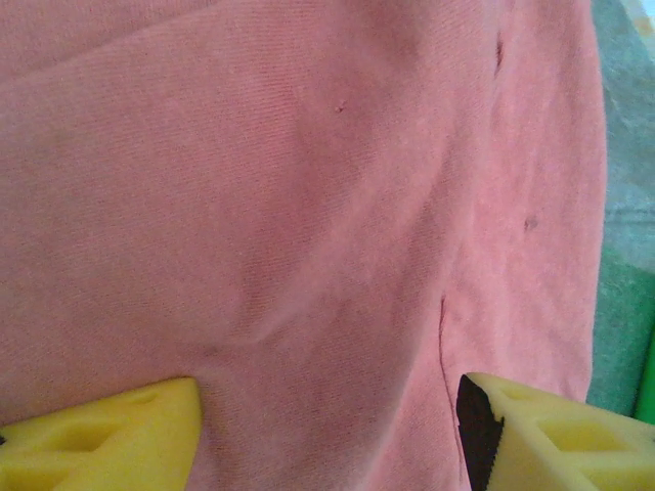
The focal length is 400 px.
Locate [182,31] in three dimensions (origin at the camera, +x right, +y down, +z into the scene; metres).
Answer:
(-0.028, -0.043, 0.079)

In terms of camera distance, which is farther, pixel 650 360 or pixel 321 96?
pixel 650 360

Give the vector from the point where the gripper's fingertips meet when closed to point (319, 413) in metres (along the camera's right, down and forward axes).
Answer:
(-0.002, 0.009, 0.012)

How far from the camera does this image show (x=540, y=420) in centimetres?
6.9

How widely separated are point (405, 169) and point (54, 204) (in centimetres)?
8.0

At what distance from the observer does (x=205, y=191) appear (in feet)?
0.279

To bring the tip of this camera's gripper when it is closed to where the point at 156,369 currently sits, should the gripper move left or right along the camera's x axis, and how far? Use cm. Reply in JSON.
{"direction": "left", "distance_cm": 3.7}

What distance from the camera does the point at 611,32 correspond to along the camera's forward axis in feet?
0.622

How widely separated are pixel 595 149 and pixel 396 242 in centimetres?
11.4

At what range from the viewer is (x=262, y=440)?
0.326 feet

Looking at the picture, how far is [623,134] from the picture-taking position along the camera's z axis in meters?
0.217

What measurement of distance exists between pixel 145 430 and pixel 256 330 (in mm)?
32

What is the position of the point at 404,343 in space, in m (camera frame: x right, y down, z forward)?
(0.023, 0.027, 0.113)

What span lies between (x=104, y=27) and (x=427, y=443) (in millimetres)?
144

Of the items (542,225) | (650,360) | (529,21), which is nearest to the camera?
(529,21)

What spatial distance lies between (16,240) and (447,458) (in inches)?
5.52

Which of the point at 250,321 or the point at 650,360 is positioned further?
the point at 650,360

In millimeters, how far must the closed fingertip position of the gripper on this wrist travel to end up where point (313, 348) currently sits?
15

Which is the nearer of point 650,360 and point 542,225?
point 542,225

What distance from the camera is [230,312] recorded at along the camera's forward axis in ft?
0.299

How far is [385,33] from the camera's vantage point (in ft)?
0.325

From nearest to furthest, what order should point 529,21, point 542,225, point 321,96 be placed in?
point 321,96 < point 529,21 < point 542,225

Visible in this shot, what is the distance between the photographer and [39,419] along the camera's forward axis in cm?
7.2

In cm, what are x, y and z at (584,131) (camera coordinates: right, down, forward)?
(10.6, -4.7, 16.2)

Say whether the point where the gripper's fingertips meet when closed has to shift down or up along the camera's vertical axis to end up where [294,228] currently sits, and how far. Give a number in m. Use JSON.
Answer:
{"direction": "up", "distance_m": 0.039}

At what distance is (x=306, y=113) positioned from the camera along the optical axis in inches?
3.73

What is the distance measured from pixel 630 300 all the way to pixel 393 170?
0.250m
